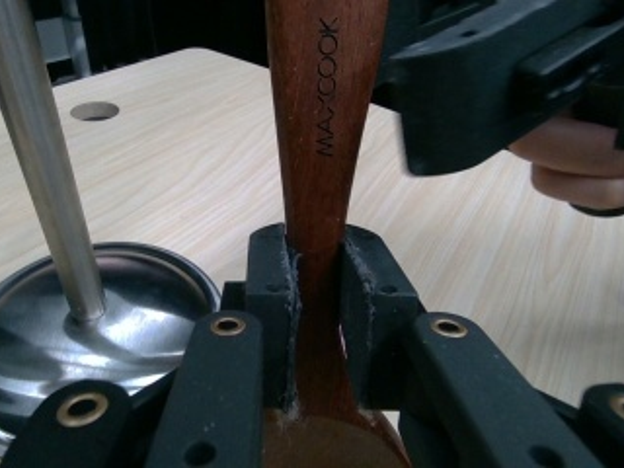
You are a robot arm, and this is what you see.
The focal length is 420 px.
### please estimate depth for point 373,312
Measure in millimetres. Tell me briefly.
Relative to the camera, point 373,312 sits at a depth of 78mm.

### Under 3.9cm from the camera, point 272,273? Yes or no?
No.

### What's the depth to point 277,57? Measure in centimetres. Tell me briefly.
Seen from the camera, point 277,57 lies at a depth of 8.3cm.

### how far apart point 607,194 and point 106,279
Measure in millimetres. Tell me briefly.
Taking depth into account, point 607,194 and point 106,279 are 265mm apart.

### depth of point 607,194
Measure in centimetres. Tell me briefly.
The range from the camera to point 607,194 is 18.8cm.

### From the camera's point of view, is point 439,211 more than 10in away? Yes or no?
Yes.

